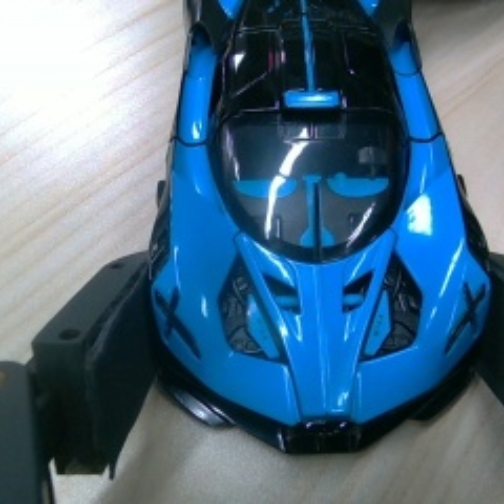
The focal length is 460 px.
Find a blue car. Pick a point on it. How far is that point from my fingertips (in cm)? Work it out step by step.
Where the fingertips would meet: pixel (310, 278), depth ≈ 11.2 cm
Blue car: pixel (320, 250), depth ≈ 8.0 cm
Forward = object depth − fingertip depth = 8.0 − 11.2 = -3.2 cm
Right of the fingertips ≈ -0.1 cm
Down from the fingertips ≈ -0.7 cm
Straight-line distance = √(forward² + right² + down²) = √((-3.2)² + (-0.1)² + (-0.7)²) = 3.3 cm
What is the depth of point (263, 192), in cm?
8.4
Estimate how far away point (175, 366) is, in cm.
8.0
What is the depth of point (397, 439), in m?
0.095
